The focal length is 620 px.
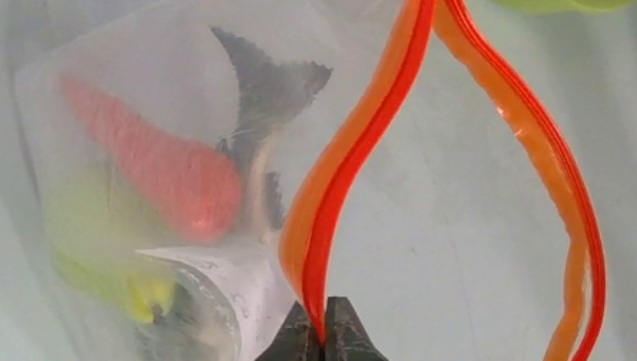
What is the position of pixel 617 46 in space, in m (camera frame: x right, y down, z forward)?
(0.235, -0.104, 0.487)

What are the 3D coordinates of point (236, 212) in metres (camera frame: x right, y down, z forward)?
(-0.048, 0.019, 0.364)

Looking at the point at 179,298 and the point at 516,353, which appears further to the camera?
the point at 516,353

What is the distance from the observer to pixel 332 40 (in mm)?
404

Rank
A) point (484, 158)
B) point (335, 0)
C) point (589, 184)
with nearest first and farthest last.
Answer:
1. point (335, 0)
2. point (484, 158)
3. point (589, 184)

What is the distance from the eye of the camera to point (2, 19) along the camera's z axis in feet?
1.116

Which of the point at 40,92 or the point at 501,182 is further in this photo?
the point at 501,182

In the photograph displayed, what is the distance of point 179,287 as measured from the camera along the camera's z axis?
341 mm

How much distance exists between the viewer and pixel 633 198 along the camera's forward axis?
47.7 centimetres

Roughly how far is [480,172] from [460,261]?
6.4cm

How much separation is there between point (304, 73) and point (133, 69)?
103 mm

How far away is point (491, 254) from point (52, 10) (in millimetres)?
314

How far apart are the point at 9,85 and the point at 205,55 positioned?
108 millimetres

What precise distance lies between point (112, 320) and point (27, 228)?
6.7 cm

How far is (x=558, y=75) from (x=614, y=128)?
64 millimetres

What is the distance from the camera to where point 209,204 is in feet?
1.181

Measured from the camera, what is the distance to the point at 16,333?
323 millimetres

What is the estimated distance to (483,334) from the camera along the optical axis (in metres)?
0.419

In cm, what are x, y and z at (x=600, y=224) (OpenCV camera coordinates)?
(21.6, 3.4, 46.4)

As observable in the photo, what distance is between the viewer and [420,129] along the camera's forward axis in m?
0.419

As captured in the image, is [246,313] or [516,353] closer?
[246,313]

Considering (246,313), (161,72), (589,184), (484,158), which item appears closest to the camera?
(246,313)

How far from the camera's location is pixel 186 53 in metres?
0.372
